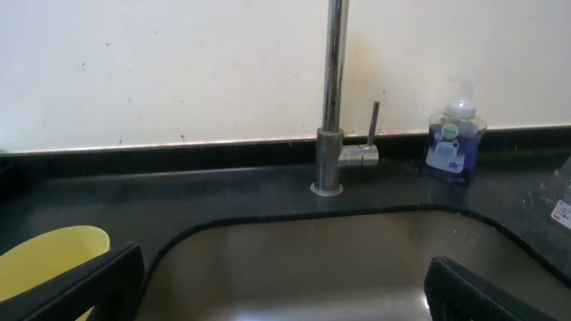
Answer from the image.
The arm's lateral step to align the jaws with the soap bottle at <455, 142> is 240 millimeters right.
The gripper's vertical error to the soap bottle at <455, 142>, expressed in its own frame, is 95 millimeters down.
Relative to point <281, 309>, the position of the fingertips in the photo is higher.
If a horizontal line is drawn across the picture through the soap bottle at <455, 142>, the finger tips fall below it.
